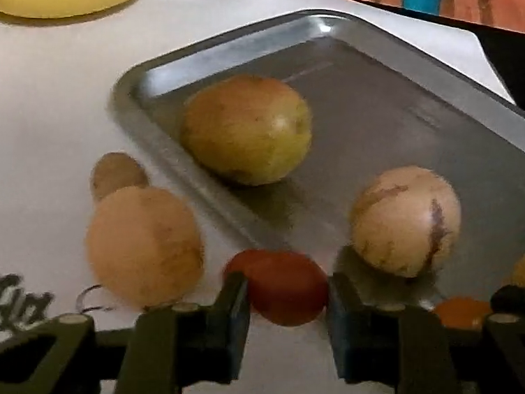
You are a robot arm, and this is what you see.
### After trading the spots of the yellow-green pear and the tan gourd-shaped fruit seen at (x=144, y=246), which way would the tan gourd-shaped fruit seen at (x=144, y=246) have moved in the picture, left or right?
right

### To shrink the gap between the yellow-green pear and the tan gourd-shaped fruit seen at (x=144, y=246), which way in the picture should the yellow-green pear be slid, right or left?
left

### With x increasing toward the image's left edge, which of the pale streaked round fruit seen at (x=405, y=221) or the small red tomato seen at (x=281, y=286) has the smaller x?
the pale streaked round fruit

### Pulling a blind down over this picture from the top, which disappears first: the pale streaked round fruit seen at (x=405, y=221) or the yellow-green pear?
the yellow-green pear

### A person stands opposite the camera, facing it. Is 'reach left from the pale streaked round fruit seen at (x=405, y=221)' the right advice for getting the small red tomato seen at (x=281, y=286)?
no

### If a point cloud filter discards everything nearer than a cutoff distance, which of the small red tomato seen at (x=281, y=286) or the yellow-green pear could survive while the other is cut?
the yellow-green pear

